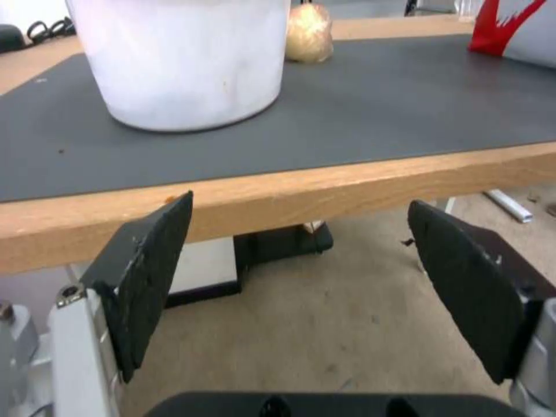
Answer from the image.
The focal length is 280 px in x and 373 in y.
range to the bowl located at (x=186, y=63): 210 mm.
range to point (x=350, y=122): 265 mm.
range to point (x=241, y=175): 204 mm.
